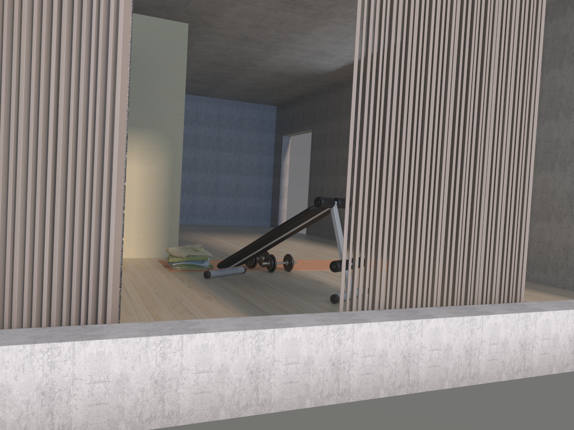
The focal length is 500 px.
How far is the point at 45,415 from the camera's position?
151 cm

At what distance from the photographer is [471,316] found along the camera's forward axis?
2.18 meters

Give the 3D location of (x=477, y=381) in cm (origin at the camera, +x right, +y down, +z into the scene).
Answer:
(85, 74, 221)

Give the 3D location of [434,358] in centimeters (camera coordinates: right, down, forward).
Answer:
(62, 61, 210)

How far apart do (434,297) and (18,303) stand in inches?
68.5

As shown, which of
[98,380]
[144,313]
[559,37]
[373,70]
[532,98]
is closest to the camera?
[98,380]

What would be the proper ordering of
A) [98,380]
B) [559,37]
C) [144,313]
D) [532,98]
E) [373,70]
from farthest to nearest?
[559,37] > [144,313] > [532,98] > [373,70] > [98,380]

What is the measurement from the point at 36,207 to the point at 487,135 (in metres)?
2.01

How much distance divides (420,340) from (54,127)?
1612mm

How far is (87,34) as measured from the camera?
1.69 metres

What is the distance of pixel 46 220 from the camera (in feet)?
5.46

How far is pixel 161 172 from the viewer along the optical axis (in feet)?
17.3

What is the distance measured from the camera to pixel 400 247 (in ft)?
7.41

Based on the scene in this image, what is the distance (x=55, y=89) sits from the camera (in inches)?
65.1

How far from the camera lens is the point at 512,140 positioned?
2.50 metres

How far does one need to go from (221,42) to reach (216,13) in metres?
1.10

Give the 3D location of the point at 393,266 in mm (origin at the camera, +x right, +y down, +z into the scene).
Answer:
(485, 235, 2257)

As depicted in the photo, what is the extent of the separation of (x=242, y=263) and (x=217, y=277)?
28cm

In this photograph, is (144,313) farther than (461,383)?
Yes

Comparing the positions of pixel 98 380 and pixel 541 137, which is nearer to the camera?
pixel 98 380

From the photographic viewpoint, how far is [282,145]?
434 inches

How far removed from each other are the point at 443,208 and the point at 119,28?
5.20ft
